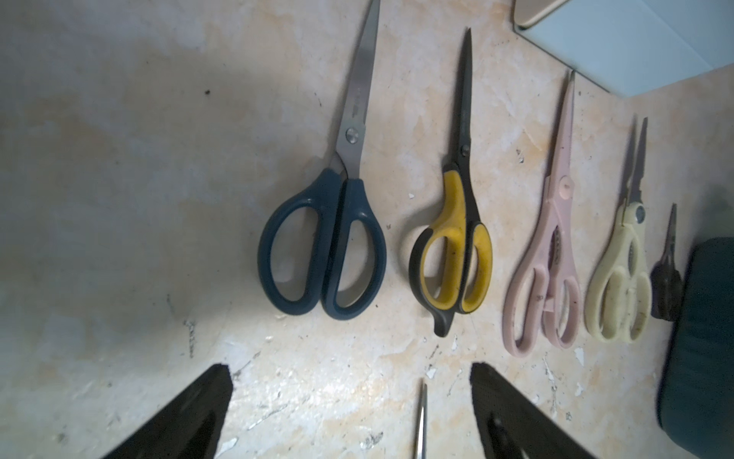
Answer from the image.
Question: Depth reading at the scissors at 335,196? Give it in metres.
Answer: 0.128

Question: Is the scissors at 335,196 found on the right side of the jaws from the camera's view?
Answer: No

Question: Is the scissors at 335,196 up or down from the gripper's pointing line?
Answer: up

